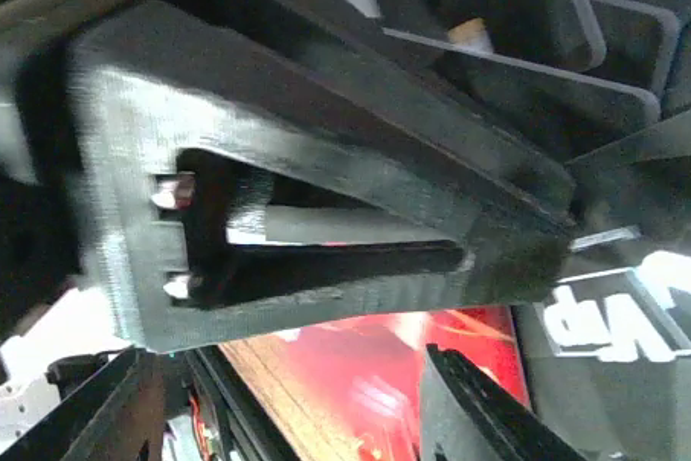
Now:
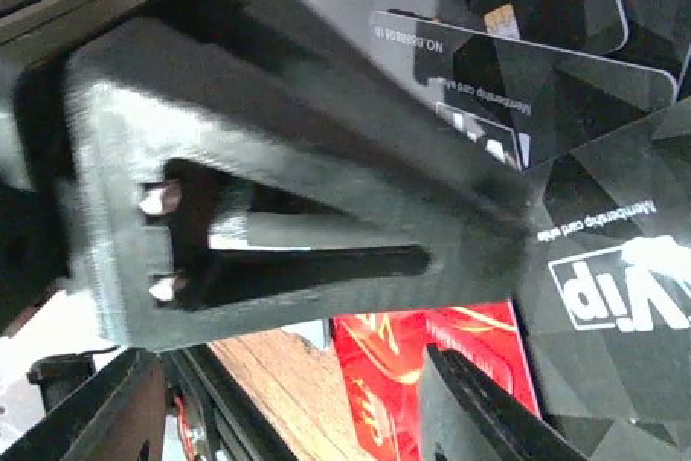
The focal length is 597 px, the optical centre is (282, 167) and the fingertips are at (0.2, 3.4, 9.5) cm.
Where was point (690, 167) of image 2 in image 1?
[673, 192]
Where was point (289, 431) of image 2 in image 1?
[295, 436]
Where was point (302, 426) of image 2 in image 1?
[307, 433]
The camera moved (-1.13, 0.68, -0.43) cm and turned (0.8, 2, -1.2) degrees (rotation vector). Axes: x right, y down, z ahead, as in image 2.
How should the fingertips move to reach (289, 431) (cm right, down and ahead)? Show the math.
In image 1: (295, 436)
Lens distortion: small
Corrected for the turn = (295, 436) rotated by (-0.8, -2, 1.2) degrees = (268, 446)
Parallax in x = 268 - 289 = -21 px
Pixels from centre = 268 - 282 = -14 px
Depth = (focal length · move right - pixels from centre · move ahead) / parallax = (597 · (-1.13) - (-14) · (-0.43)) / (-21) = (-674.61 - 6.02) / (-21) = -680.63 / (-21) = 32.4 cm
Right of the camera = (x - centre x) · depth / focal length = (289 - 282) · 32.4 / 597 = 0.4 cm
Down from the camera = (y - centre y) · depth / focal length = (431 - 167) · 32.4 / 597 = 14.3 cm
Offset = (right, down, depth) - fingertips = (0.4, 14.3, 32.4) - (0.2, 3.4, 9.5) = (0.2, 10.9, 22.9) cm
If I closed now, would that point be between the fingertips? no
